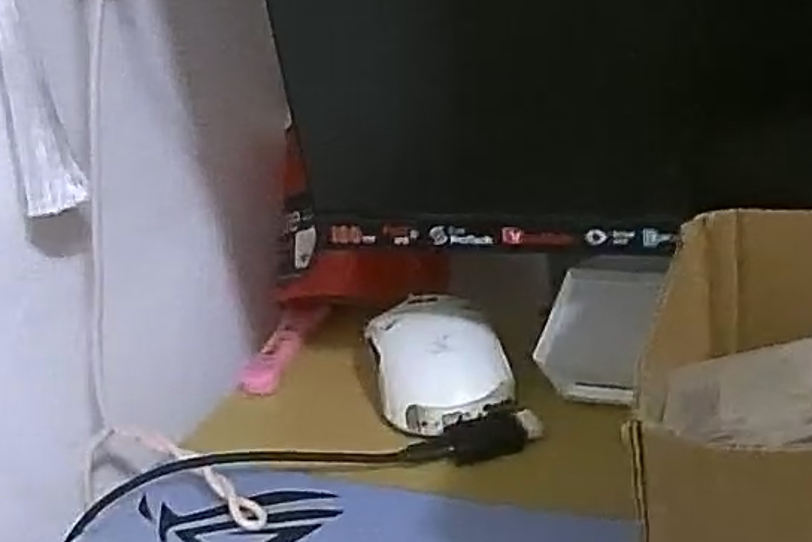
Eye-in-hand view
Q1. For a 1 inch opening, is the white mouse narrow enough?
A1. No

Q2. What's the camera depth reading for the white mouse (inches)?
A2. 17.1 inches.

